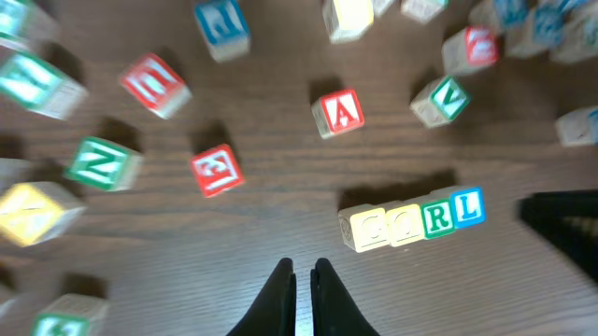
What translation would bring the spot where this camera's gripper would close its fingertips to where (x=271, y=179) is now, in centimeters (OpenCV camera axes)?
(-2.4, -2.4, 15.7)

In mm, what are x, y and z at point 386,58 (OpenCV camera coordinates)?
(78, -100, 276)

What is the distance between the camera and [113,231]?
0.227 meters

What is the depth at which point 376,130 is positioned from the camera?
27.2 centimetres

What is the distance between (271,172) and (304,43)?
4.49 inches

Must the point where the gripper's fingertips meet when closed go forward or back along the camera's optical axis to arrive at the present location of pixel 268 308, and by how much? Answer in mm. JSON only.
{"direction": "back", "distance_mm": 31}

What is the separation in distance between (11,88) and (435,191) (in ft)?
1.075

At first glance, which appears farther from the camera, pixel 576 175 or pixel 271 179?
pixel 576 175

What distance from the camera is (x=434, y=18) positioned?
28.7 cm

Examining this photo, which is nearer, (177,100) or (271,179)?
(177,100)

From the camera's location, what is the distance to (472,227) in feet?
0.955

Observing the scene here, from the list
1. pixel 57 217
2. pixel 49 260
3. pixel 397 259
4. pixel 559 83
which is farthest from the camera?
pixel 559 83

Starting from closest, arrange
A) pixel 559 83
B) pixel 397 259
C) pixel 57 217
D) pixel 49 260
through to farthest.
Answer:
pixel 57 217
pixel 49 260
pixel 397 259
pixel 559 83

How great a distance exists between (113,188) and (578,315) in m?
0.454

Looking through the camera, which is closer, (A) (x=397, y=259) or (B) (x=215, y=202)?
(B) (x=215, y=202)

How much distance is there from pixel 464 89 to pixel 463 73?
1.5cm

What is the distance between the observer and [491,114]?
0.298 meters

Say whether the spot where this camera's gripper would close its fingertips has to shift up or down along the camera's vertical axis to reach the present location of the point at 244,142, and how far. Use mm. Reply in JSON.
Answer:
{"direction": "up", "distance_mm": 55}

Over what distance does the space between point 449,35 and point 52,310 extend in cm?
38.8

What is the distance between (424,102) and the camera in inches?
10.20

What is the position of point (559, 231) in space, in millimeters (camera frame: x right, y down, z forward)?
(162, 39, 188)

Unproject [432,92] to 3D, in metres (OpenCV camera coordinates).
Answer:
(0.109, -0.063, 0.252)

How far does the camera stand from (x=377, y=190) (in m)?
0.271

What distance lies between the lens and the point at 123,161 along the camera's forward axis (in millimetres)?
202

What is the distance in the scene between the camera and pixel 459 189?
0.265 metres

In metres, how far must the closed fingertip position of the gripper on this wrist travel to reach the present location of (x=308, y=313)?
0.184

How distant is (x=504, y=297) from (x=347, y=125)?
0.783 ft
